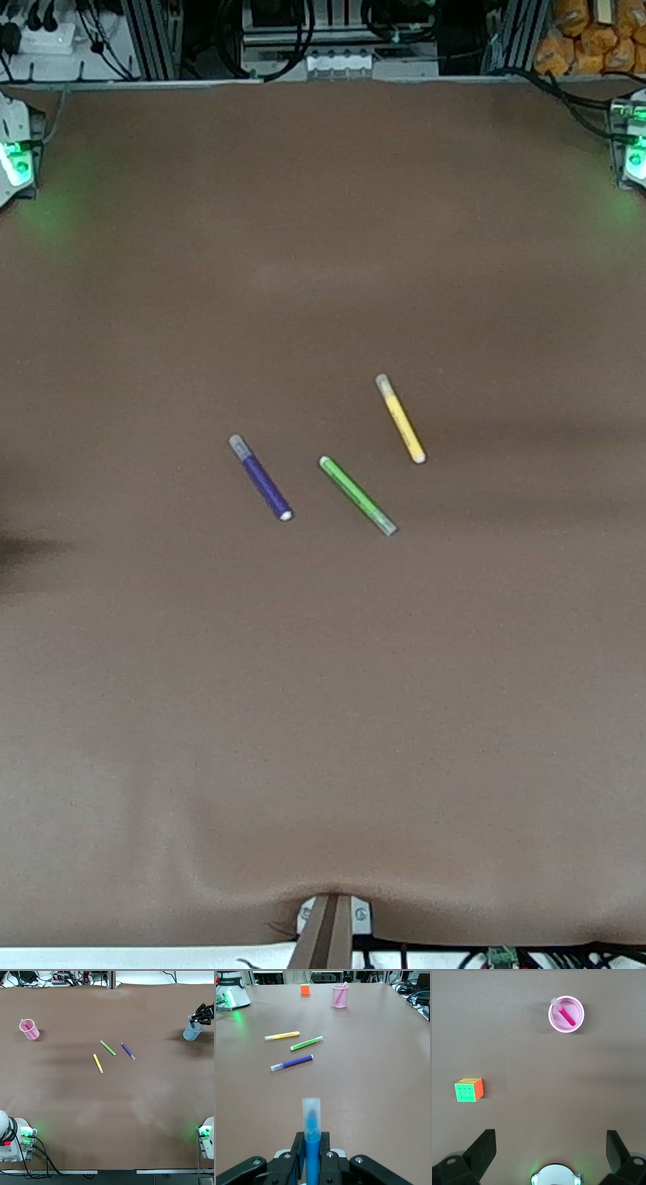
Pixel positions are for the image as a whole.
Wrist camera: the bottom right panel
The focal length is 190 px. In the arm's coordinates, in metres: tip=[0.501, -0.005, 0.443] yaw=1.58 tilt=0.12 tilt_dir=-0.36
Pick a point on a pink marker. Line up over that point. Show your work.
Pink marker: pixel (566, 1014)
Spot straight below the gripper: (565, 1062)
Offset right in the image ≈ 0.006 m
Offset up in the image ≈ 0.141 m
Image right, in the arm's axes = (cos(yaw), sin(yaw)) = (cos(1.58), sin(1.58)) = (-0.009, 1.000)
Image up, in the arm's axes = (-sin(yaw), cos(yaw)) = (-1.000, -0.009)
Move = offset right × image right + offset up × image up = 0.006 × (-0.009, 1.000) + 0.141 × (-1.000, -0.009) = (-0.141, 0.005) m
New position = tip + move = (0.501, -0.005) + (-0.141, 0.005) = (0.360, 0.000) m
Length of the move = √((-0.141)² + 0.005²) = 0.141 m
Lined up already (within 0.02 m)? 0.141 ≥ 0.02, so no
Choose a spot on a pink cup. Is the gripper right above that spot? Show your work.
Pink cup: pixel (554, 1024)
Spot straight below the gripper: (565, 1062)
Offset right in the image ≈ -0.025 m
Offset up in the image ≈ 0.115 m
Image right, in the arm's axes = (cos(yaw), sin(yaw)) = (cos(1.58), sin(1.58)) = (-0.009, 1.000)
Image up, in the arm's axes = (-sin(yaw), cos(yaw)) = (-1.000, -0.009)
Move = offset right × image right + offset up × image up = -0.025 × (-0.009, 1.000) + 0.115 × (-1.000, -0.009) = (-0.115, -0.026) m
New position = tip + move = (0.501, -0.005) + (-0.115, -0.026) = (0.386, -0.031) m
Length of the move = √((-0.115)² + (-0.026)²) = 0.118 m
Lined up (within 0.02 m)? 0.118 ≥ 0.02, so no
